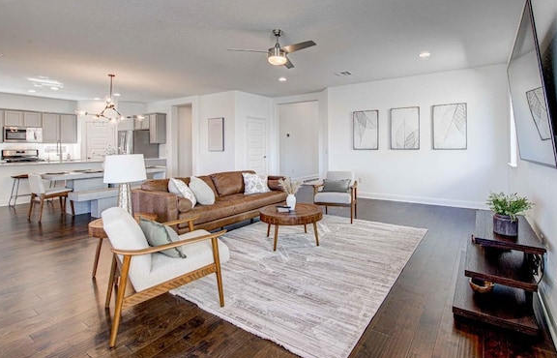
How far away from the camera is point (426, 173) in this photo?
648 cm

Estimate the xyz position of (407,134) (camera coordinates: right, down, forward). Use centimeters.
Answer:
(287, -100, 663)

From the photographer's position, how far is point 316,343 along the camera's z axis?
1.90 metres

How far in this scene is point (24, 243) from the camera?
3.89 meters

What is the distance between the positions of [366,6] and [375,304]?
3.00 m

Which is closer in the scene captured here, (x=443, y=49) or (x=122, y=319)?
(x=122, y=319)

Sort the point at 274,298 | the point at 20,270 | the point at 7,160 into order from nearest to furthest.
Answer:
the point at 274,298
the point at 20,270
the point at 7,160

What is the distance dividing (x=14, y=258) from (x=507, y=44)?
23.5 feet

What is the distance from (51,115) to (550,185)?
1104cm

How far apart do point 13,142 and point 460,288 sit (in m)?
10.7

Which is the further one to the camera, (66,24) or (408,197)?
(408,197)

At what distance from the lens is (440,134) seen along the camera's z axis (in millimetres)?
6240

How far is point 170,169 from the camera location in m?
9.54

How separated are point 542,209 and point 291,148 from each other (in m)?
8.50

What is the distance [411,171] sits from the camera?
6666 millimetres

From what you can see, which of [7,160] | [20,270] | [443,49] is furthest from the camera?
[7,160]

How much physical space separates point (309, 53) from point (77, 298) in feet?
14.5

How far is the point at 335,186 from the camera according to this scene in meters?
5.28

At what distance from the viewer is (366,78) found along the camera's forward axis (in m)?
6.65

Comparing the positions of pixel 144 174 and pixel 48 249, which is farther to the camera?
pixel 48 249

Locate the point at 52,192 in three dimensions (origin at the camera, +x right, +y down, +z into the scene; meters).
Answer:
(-4.12, 0.24, 5.34)

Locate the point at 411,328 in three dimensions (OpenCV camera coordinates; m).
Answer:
(0.92, 1.04, 2.09)

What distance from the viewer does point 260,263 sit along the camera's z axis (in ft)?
10.4
